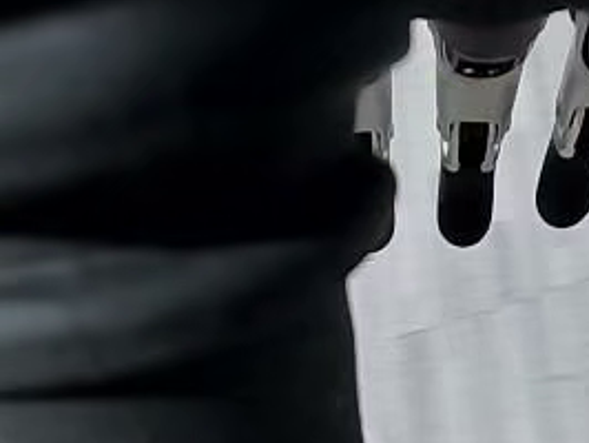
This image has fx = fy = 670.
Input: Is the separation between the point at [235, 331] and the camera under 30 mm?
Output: No.
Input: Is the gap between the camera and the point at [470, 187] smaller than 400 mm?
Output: Yes.
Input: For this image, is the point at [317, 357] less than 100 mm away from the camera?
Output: Yes.
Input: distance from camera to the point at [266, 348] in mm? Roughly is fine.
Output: The z-distance from the camera to the point at [266, 348] is 63 mm.
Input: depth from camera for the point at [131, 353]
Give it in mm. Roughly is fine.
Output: The distance between the lens and the point at [131, 353] is 59 mm.
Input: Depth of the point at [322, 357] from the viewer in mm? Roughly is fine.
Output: The depth at the point at [322, 357] is 67 mm.
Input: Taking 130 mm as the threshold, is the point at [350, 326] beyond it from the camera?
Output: No.
